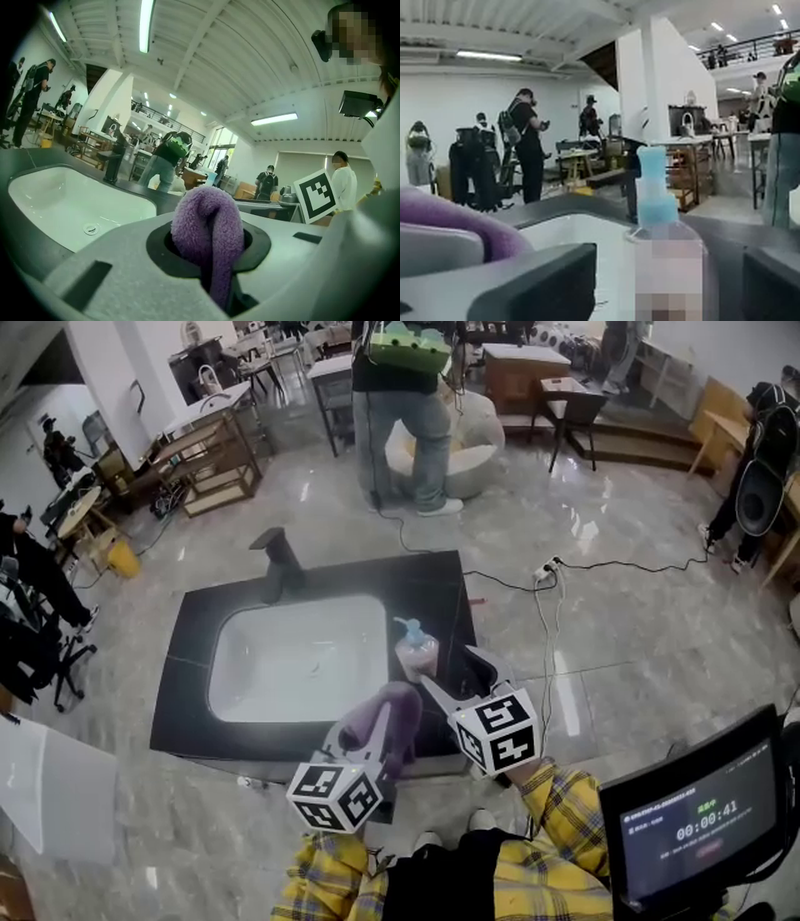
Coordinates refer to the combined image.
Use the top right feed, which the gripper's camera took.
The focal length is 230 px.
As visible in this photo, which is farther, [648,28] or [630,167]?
[648,28]

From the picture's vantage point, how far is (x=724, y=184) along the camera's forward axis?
102.99 inches

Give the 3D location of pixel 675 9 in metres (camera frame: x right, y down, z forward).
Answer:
(0.969, -2.140, 2.737)

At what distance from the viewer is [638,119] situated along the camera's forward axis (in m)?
4.142

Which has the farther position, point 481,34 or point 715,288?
point 481,34

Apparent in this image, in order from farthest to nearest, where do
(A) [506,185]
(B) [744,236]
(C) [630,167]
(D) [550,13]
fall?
(D) [550,13]
(A) [506,185]
(C) [630,167]
(B) [744,236]

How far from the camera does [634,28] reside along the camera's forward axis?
133.93 inches

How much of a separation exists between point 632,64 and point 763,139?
2864mm

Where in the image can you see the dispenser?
[664, 269]

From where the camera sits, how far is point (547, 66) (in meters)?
5.029

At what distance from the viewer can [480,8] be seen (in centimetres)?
301.3

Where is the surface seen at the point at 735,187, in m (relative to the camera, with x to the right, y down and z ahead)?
(1.623, 0.365, 2.496)

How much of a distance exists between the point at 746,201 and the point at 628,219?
2380mm

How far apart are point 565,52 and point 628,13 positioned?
6.028 ft

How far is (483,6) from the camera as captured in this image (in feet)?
9.801

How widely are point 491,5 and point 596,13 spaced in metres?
1.574

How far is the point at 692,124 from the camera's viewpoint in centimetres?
292.5

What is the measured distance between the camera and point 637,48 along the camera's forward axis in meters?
3.999
